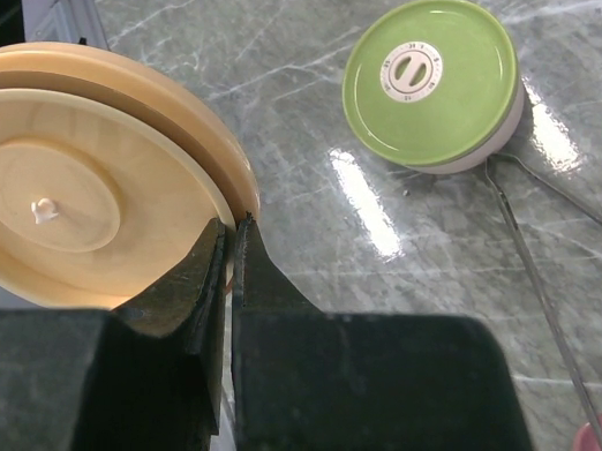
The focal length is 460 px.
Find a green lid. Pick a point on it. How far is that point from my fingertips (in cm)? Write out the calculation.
Where the fingertips would meet: pixel (233, 228), depth: about 14.9 cm
Green lid: pixel (431, 73), depth: about 30.5 cm
Forward = object depth - fingertip depth = 30.5 - 14.9 = 15.6 cm
Right of the fingertips: about 12.8 cm
Down from the fingertips: about -8.5 cm
Total distance = sqrt(forward^2 + right^2 + down^2) = sqrt(15.6^2 + 12.8^2 + (-8.5)^2) = 21.9 cm
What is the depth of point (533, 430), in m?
0.30
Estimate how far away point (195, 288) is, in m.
0.09
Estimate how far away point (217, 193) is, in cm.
13.0
